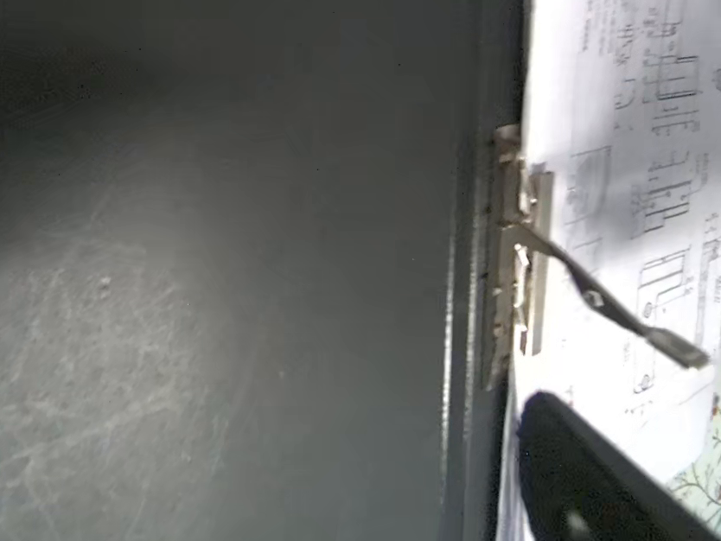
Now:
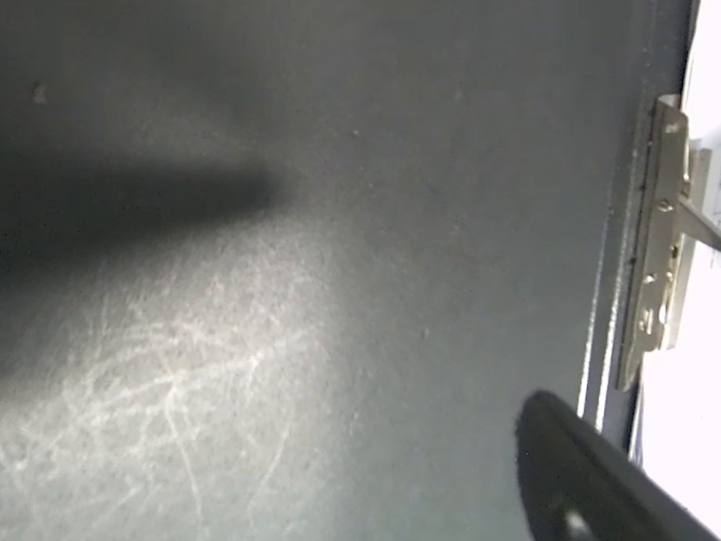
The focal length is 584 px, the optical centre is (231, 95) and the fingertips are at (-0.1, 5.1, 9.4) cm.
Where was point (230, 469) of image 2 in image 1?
[95, 523]
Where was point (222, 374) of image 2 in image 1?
[79, 442]
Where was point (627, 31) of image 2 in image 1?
[455, 81]
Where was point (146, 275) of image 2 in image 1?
out of view
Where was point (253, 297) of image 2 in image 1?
[103, 370]
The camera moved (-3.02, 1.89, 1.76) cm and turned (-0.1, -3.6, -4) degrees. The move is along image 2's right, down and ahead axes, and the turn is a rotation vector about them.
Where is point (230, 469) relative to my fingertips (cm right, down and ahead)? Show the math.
Match in image 1: (95, 523)
Lens distortion: small
Without the rotation = (95, 523) rotated by (0.1, 3.6, 4) degrees = (104, 506)
Shift in x = 104 - 230 = -126 px
Pixels from centre = 104 - 231 = -127 px
Depth = (focal length * move right - pixels from centre * move ahead) / shift = (584 * (-3.02) - (-127) * 1.76) / (-126) = (-1763.68 - (-223.52)) / (-126) = -1540.16 / (-126) = 12.2 cm
Right of the camera: about 0.0 cm
Down from the camera: about 7.3 cm
From the fingertips = (right, down, depth) - fingertips = (0.0, 7.3, 12.2) - (-0.1, 5.1, 9.4) = (0.1, 2.2, 2.8) cm
Would closing now pinch that exact spot? no
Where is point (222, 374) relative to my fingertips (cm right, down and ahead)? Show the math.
Match in image 1: (79, 442)
Lens distortion: small
Without the rotation = (79, 442) rotated by (0.1, 3.6, 4) degrees = (94, 425)
Shift in x = 94 - 222 = -128 px
Pixels from centre = 94 - 231 = -137 px
Depth = (focal length * move right - pixels from centre * move ahead) / shift = (584 * (-3.02) - (-137) * 1.76) / (-128) = (-1763.68 - (-241.12)) / (-128) = -1522.56 / (-128) = 11.9 cm
Right of the camera: about -0.2 cm
Down from the camera: about 5.3 cm
From the fingertips = (right, down, depth) - fingertips = (-0.2, 5.3, 11.9) - (-0.1, 5.1, 9.4) = (-0.1, 0.2, 2.5) cm
Would closing now pinch that exact spot? no
